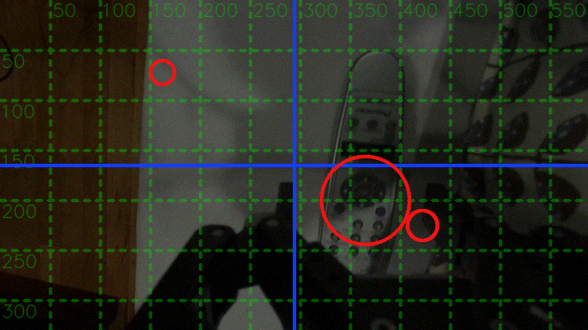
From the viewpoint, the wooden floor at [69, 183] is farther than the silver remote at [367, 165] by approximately 25.3 in.
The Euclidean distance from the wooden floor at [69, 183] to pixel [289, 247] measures 38.0 in.
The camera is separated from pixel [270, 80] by 9.2 in.
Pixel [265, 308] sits 10.1 in from the camera.
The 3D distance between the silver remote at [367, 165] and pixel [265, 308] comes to 5.3 in.
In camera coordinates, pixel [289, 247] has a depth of 4.0 in.
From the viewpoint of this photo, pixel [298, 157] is 9.4 in away.
